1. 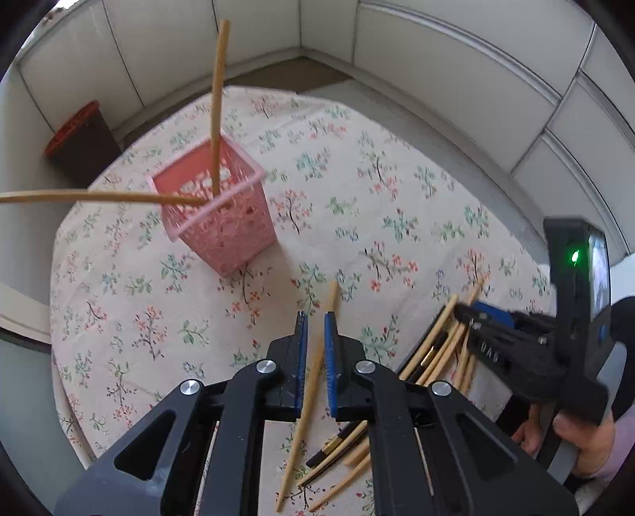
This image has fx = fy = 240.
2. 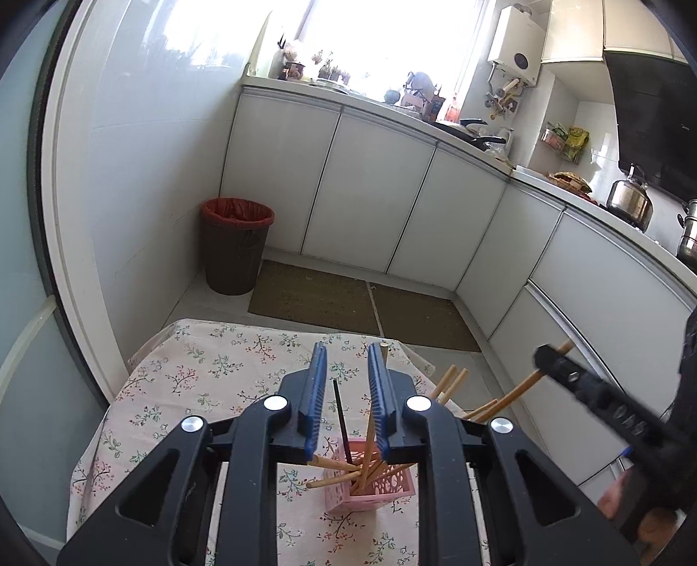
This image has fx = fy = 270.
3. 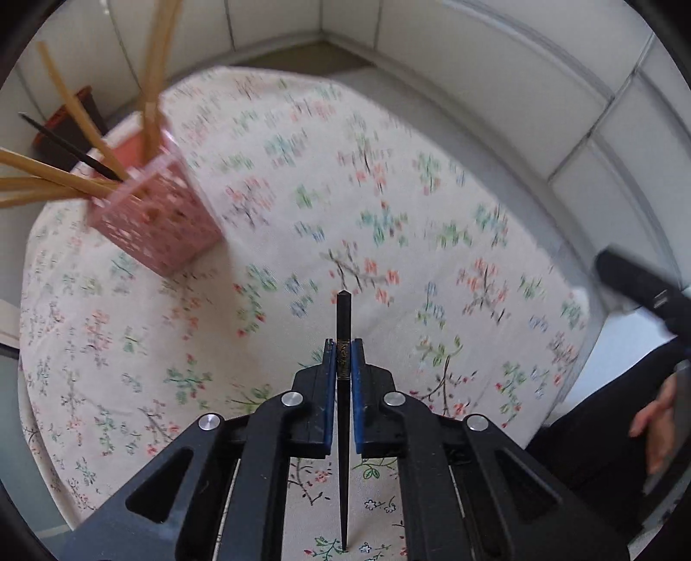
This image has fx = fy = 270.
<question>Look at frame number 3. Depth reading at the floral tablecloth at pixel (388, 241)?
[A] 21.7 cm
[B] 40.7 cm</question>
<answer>[A] 21.7 cm</answer>
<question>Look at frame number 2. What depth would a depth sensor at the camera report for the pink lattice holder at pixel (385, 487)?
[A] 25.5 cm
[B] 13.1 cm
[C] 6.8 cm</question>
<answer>[A] 25.5 cm</answer>
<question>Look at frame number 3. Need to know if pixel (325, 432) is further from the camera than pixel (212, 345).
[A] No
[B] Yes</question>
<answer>[A] No</answer>
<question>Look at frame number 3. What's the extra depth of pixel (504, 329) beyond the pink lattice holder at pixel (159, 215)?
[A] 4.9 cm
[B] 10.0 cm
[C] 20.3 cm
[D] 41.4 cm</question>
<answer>[A] 4.9 cm</answer>
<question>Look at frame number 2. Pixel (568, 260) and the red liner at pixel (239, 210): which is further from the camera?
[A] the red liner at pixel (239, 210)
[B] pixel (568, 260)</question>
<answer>[A] the red liner at pixel (239, 210)</answer>
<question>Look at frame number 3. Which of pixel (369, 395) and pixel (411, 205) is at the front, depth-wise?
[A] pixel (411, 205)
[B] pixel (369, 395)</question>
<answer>[B] pixel (369, 395)</answer>
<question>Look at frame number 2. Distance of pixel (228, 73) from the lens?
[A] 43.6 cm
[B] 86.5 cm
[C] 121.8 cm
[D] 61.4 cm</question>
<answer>[D] 61.4 cm</answer>
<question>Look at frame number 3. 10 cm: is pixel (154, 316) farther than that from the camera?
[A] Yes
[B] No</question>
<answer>[A] Yes</answer>
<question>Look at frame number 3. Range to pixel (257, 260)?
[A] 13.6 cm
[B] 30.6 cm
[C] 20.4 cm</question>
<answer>[C] 20.4 cm</answer>
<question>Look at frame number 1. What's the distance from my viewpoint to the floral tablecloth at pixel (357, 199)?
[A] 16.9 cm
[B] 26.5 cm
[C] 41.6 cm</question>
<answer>[B] 26.5 cm</answer>
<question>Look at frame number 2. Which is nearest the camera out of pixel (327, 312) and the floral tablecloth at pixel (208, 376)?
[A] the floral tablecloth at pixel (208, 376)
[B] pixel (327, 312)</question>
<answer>[A] the floral tablecloth at pixel (208, 376)</answer>
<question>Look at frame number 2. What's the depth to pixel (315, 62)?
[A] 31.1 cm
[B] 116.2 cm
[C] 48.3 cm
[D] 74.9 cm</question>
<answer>[B] 116.2 cm</answer>
